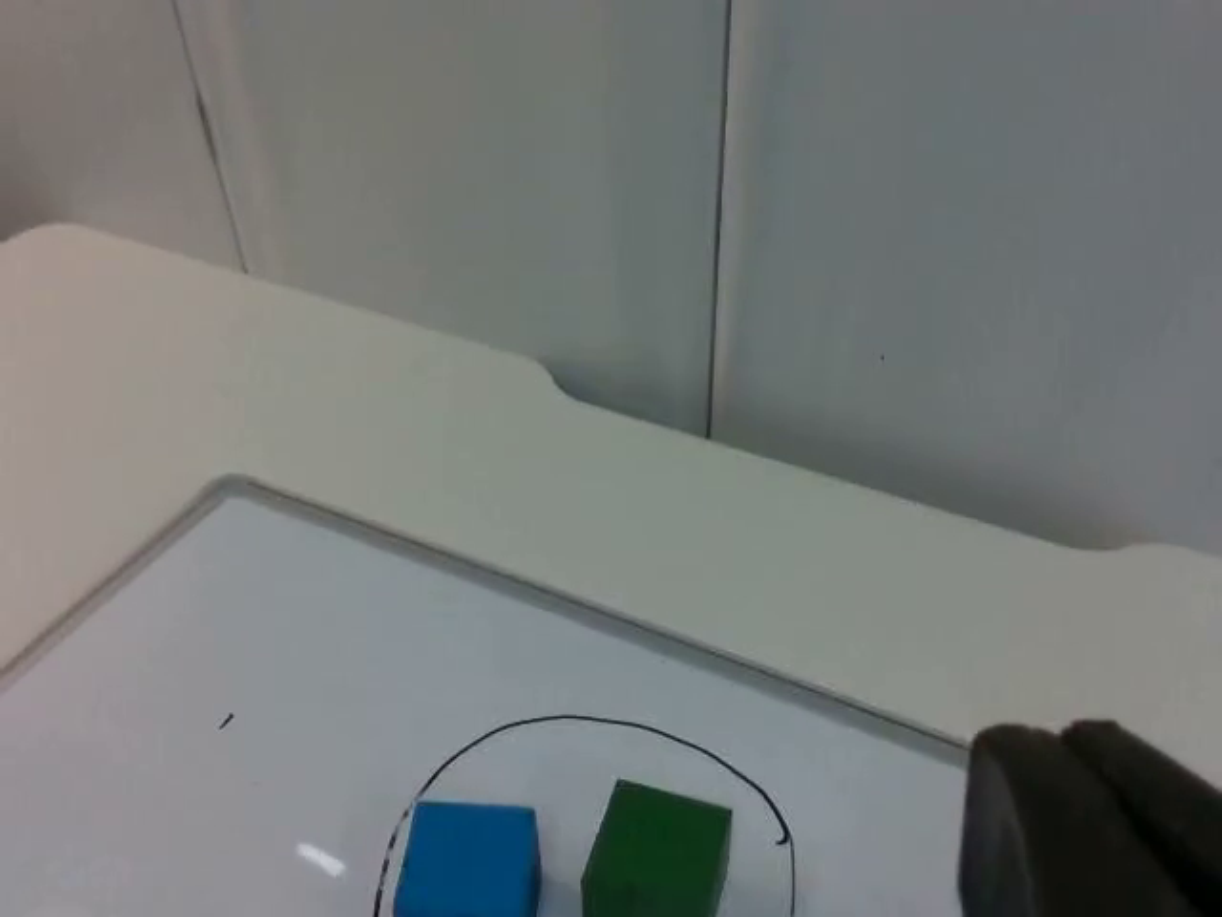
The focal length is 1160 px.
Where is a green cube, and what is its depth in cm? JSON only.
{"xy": [659, 854], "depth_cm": 45.6}
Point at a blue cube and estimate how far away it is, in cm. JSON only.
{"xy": [472, 854], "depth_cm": 45.8}
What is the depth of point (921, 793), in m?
0.537
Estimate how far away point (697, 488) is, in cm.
70.7
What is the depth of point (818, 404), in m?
0.741
